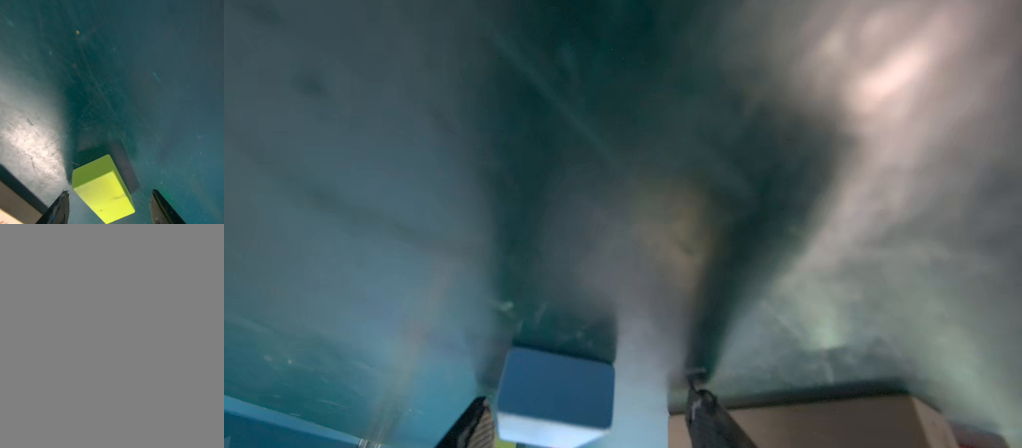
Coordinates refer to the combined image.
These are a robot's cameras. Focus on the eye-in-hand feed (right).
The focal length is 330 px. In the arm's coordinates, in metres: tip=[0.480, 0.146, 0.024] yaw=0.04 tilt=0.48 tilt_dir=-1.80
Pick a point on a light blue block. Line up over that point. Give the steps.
Light blue block: at (554, 394)
Spot straight below the gripper: (604, 381)
Error right in the image ≈ -0.012 m
Error up in the image ≈ 0.021 m, after correcting for the viewing angle (in raw pixels, the point is below the landing spot)
Image right, in the arm's axes = (cos(yaw), sin(yaw)) = (cos(0.04), sin(0.04)) = (0.999, 0.040)
Image up, in the arm's axes = (-sin(yaw), cos(yaw)) = (-0.040, 0.999)
Move = error right * image right + error up * image up = -0.012 * (0.999, 0.040) + 0.021 * (-0.040, 0.999) = (-0.013, 0.020) m
Goal = tip + move = (0.480, 0.146) + (-0.013, 0.020) = (0.467, 0.166) m
Length of the move = sqrt((-0.013)^2 + 0.020^2) = 0.024 m
Lined up before the move (within 0.02 m)? 0.024 >= 0.02, so no
